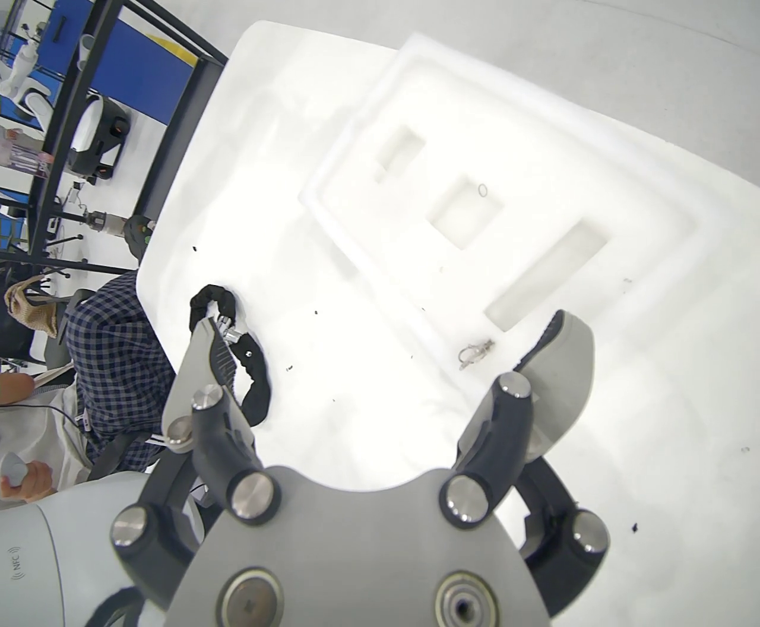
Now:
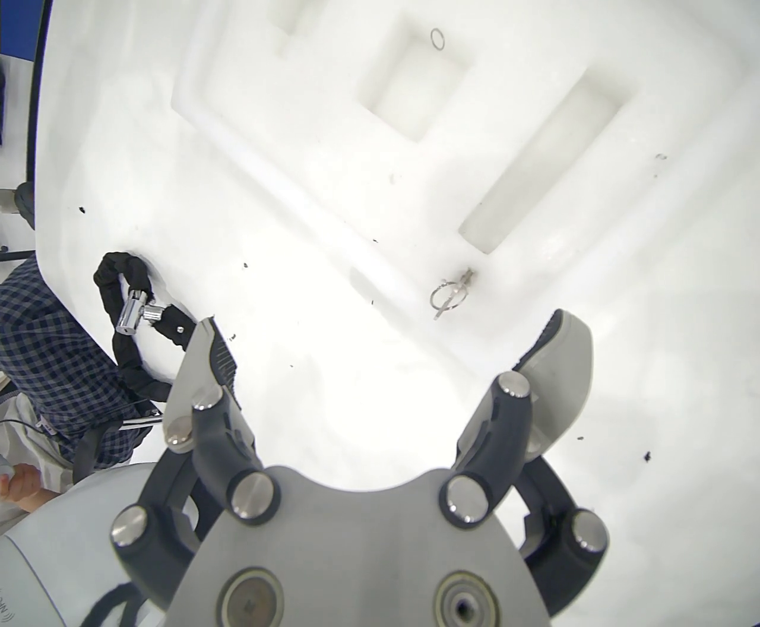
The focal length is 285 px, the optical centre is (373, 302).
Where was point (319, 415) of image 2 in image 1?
[346, 450]
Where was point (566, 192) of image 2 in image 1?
[562, 295]
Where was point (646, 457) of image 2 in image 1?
[633, 528]
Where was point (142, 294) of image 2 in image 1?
[228, 320]
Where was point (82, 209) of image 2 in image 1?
[194, 248]
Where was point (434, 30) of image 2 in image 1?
[481, 185]
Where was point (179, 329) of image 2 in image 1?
[248, 353]
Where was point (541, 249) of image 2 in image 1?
hidden
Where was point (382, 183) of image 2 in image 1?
[434, 271]
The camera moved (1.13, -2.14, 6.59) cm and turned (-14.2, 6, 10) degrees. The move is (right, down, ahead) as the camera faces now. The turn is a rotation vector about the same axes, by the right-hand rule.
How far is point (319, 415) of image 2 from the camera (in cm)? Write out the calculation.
Same point in image 1: (346, 450)
Lens distortion: small
Corrected for the turn = (346, 450) rotated by (14.2, -6, -10) degrees = (338, 375)
Shift in y = 375 - 415 = -40 px
Pixels from centre = 375 - 302 = 73 px
Depth = (focal length * move down - pixels from centre * move ahead) / shift = (285 * (-2.14) - 73 * 6.59) / (-40) = (-609.9 - 481.07) / (-40) = -1090.97 / (-40) = 27.3 cm
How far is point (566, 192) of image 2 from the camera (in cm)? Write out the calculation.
Same point in image 1: (562, 295)
Lens distortion: too large to triangulate
Depth: about 13.8 cm
